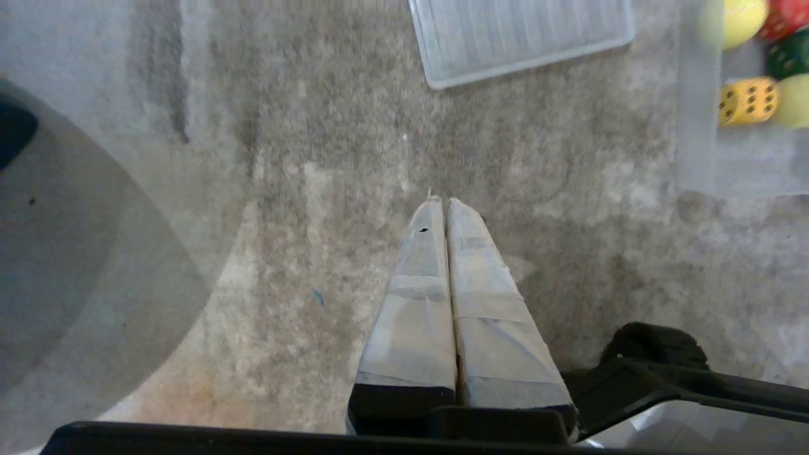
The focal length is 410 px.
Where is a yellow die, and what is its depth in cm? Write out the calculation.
Position in the image: (747, 102)
Edge pixels: (745, 79), (750, 123)
Size in the image = √((750 - 745)² + (123 - 79)²) = 44 px
True size ≈ 5.3 cm
Depth = focal length × true size / size in the image = 410 × 5.3 / 44 = 49.4 cm
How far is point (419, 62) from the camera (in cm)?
53.3
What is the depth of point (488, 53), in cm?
52.8
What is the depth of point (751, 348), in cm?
58.4
